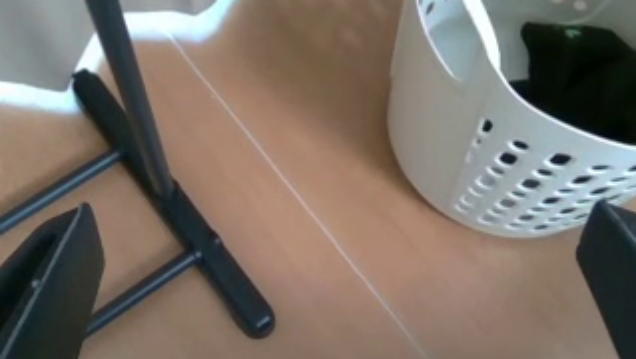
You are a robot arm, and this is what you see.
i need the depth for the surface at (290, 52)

92.2 cm

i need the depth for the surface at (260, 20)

94.0 cm

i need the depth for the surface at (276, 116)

87.9 cm

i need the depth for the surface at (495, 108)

53.2 cm

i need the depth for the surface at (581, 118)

78.2 cm

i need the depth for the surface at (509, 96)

50.4 cm

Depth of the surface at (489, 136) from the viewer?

57.5 cm

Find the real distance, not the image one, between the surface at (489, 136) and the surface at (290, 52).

41.7 cm

